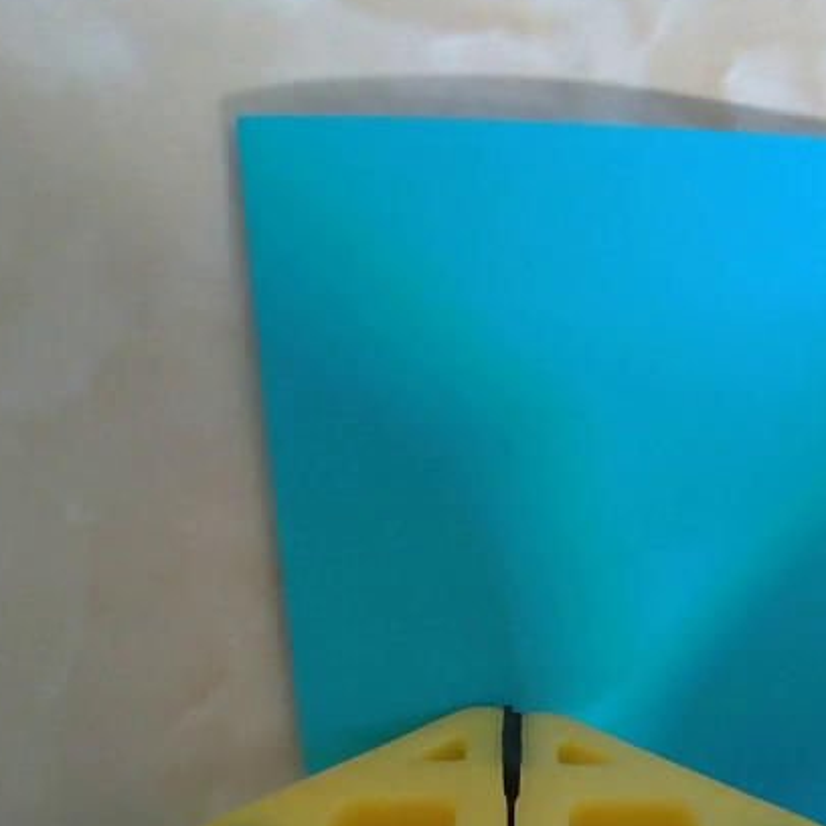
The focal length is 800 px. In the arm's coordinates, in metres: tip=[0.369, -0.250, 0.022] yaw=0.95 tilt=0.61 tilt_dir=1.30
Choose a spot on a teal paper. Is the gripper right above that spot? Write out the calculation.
Teal paper: pixel (571, 359)
Spot straight below the gripper: (482, 724)
Gap right in the image ≈ 0.012 m
Gap up in the image ≈ 0.045 m
Image right, in the arm's axes = (cos(yaw), sin(yaw)) = (cos(0.95), sin(0.95)) = (0.582, 0.813)
Image up, in the arm's axes = (-sin(yaw), cos(yaw)) = (-0.813, 0.582)
Move = gap right · image right + gap up · image up = 0.012 · (0.582, 0.813) + 0.045 · (-0.813, 0.582) = (-0.030, 0.036) m
Target = tip + move = (0.369, -0.250) + (-0.030, 0.036) = (0.339, -0.214) m
Distance to move = √((-0.030)² + 0.036²) = 0.047 m
Lined up (within 0.02 m)? 0.047 ≥ 0.02, so no
